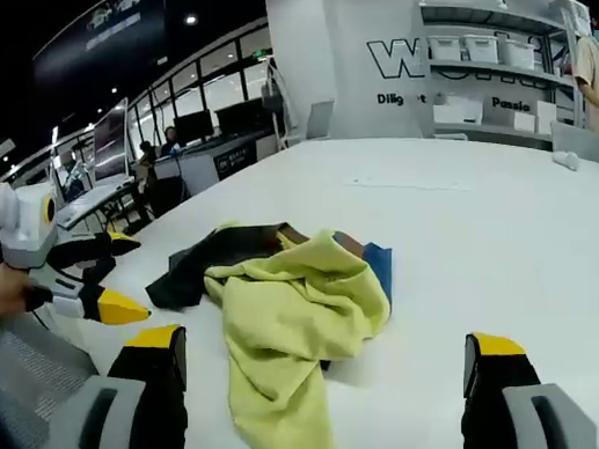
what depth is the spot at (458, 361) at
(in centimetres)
Approximately 15 centimetres.
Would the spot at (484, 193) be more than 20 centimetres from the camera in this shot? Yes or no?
Yes.
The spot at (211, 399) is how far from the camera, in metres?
0.16 metres.
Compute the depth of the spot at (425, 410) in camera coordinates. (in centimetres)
Somewhere near 12 centimetres.
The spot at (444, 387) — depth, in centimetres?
About 13 centimetres.
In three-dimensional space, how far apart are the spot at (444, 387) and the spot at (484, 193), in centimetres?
Approximately 39 centimetres.
